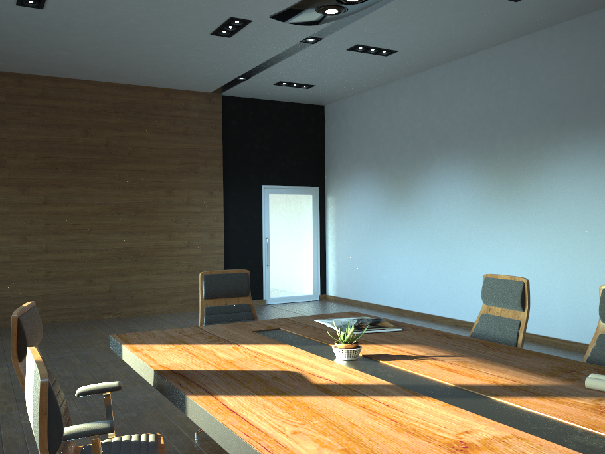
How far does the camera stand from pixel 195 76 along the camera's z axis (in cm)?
893

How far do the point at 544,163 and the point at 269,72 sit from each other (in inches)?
161

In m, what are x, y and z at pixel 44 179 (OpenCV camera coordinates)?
(-3.87, -0.72, 8.76)

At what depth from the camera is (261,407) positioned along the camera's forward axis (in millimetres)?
2110

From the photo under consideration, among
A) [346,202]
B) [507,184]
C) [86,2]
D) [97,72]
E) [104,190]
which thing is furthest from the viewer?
[346,202]

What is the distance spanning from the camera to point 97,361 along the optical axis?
6269mm

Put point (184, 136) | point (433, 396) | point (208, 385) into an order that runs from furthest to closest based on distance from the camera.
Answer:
point (184, 136) > point (208, 385) > point (433, 396)

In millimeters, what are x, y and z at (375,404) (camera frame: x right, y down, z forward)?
(266, 647, 2134)

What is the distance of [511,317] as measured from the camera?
3.63m

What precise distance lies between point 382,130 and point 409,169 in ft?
3.19

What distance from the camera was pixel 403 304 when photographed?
9.30 m

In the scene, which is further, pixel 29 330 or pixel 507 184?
pixel 507 184

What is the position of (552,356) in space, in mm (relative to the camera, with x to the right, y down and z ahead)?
(1222, 633, 2877)

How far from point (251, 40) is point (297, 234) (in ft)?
14.8

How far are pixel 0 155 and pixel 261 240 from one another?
4.42 metres

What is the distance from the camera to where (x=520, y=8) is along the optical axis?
634 cm

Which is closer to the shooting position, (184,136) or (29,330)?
(29,330)

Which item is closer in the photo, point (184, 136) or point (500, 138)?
point (500, 138)

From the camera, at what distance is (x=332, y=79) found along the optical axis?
9.28 metres

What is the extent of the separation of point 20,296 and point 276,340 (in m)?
6.63

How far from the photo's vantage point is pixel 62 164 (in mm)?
8887

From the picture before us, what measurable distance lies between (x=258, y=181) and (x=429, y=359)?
804 centimetres

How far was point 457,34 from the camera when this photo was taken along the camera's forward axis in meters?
7.16
